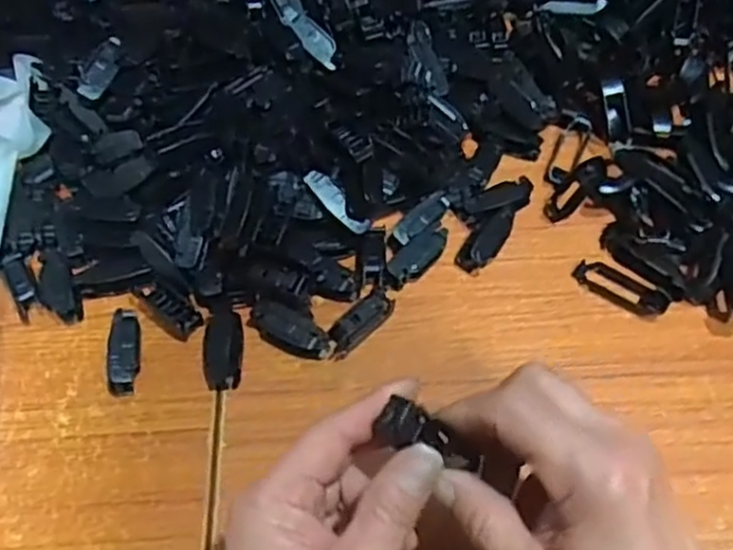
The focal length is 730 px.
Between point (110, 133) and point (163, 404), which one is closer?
point (163, 404)

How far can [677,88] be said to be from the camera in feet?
1.704

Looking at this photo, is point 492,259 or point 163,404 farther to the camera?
point 492,259

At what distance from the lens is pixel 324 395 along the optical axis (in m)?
0.415

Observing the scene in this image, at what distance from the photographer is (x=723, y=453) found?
1.280 feet

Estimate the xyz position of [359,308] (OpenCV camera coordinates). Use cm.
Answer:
(-0.4, 2.0, 42.9)

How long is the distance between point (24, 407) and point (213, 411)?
10.9 centimetres

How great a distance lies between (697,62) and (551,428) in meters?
0.363

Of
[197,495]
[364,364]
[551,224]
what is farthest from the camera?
[551,224]

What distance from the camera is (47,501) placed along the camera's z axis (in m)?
0.386

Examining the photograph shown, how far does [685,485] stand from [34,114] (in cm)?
45.9

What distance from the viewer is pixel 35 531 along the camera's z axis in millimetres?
379

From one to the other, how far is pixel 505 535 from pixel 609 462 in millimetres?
53

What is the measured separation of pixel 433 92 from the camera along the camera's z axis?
19.40 inches

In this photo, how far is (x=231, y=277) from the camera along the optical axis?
0.436m

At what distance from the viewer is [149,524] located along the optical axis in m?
0.378

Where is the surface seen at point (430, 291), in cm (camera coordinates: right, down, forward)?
(3.9, 1.0, 45.1)

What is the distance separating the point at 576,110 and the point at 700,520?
0.916 feet

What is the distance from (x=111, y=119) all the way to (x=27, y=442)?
0.196 meters

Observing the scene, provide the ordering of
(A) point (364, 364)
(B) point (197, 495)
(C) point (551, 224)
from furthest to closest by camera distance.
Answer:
(C) point (551, 224) > (A) point (364, 364) > (B) point (197, 495)

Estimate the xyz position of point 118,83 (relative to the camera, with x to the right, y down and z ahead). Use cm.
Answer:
(-15.5, -11.9, 45.5)

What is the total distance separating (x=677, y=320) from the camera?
43.8 cm

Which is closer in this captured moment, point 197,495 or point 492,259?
point 197,495
